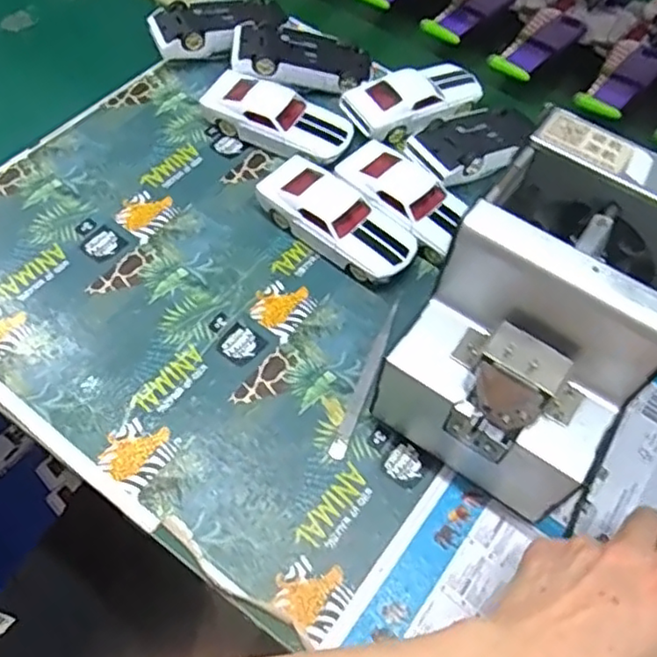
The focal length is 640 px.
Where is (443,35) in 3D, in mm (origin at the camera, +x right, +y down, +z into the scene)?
(111, -283, 617)

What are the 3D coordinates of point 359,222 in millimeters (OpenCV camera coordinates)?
(24, -80, 487)

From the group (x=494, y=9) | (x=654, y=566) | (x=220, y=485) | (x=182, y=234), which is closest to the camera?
(x=654, y=566)

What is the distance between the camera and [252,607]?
364 mm

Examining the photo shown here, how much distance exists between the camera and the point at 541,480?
1.302 ft

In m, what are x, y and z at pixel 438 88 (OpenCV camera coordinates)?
(0.097, -0.212, 0.565)

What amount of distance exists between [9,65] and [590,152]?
0.54 metres

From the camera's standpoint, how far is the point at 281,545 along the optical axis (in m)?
0.38

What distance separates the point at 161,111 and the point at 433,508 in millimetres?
413

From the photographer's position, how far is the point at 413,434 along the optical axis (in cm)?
42.2

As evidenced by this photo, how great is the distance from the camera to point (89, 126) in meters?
0.56

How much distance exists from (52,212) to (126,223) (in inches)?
2.37

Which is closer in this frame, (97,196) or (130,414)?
(130,414)

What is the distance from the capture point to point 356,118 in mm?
544

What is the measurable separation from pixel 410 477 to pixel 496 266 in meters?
0.14

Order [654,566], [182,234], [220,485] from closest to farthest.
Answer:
1. [654,566]
2. [220,485]
3. [182,234]

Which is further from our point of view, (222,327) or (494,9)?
(494,9)

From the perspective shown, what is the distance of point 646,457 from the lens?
42.7 cm

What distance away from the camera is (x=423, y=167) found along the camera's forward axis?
1.647 feet

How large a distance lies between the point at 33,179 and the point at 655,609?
0.52 m

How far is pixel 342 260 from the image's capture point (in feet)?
1.58

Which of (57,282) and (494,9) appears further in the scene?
(494,9)
